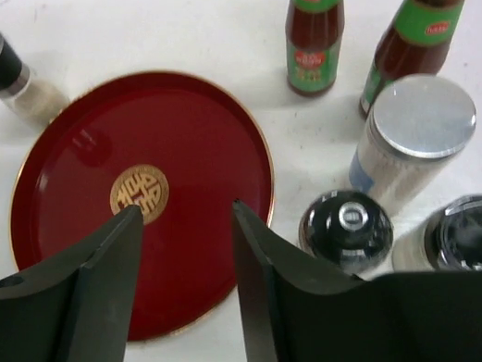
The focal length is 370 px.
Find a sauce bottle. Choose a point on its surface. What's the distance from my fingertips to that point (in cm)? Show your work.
Where the fingertips would meet: pixel (185, 212), depth: about 14.9 cm
Sauce bottle: pixel (413, 46), depth: about 26.6 cm
Ahead = object depth - fingertip depth = 26.6 - 14.9 = 11.7 cm
Right of the fingertips: about 16.4 cm
Down from the fingertips: about -10.7 cm
Straight-line distance = sqrt(ahead^2 + right^2 + down^2) = sqrt(11.7^2 + 16.4^2 + (-10.7)^2) = 22.8 cm
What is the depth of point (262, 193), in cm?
37.5
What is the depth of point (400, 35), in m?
0.268
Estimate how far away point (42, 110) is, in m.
0.446
